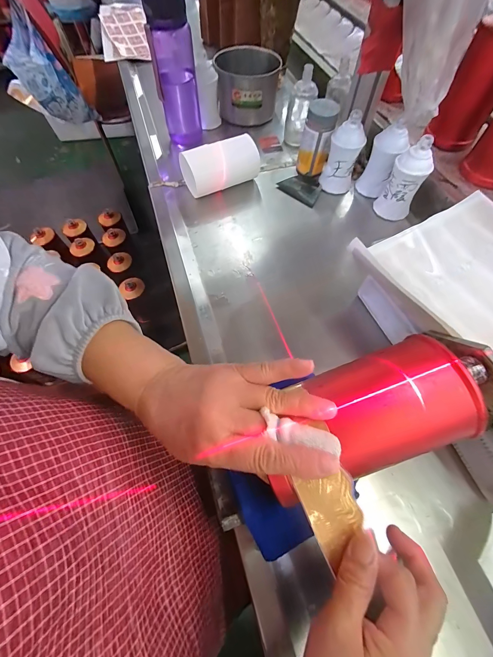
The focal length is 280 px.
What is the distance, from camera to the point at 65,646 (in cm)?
14.1

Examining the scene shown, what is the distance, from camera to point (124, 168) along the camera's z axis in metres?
1.686

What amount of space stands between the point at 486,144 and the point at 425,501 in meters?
0.550

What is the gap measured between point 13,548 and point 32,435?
6.4 centimetres

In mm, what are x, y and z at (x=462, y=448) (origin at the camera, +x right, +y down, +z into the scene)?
(233, 130, 307)

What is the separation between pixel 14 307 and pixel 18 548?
18.0 centimetres

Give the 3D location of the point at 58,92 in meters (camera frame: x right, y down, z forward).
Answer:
(-0.654, -0.818, 0.971)

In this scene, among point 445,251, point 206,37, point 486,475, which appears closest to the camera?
point 486,475

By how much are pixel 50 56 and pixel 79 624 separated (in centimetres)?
143.8

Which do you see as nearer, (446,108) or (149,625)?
(149,625)

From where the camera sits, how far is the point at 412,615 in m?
0.177

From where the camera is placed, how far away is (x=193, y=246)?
450mm

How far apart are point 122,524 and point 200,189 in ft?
1.575

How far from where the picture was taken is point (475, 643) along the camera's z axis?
246 millimetres

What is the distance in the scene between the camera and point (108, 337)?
0.777ft

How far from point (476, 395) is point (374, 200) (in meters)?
0.438

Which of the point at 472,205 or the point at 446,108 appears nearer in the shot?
the point at 472,205

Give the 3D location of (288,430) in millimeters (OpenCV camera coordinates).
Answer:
(28, 70, 192)

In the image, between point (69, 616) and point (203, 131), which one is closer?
point (69, 616)

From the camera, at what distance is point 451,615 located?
254mm

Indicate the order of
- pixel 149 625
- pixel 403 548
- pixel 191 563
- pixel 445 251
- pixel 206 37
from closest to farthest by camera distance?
pixel 149 625 → pixel 403 548 → pixel 191 563 → pixel 445 251 → pixel 206 37

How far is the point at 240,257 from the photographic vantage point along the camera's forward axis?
448 millimetres

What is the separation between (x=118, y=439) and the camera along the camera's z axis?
0.235 meters
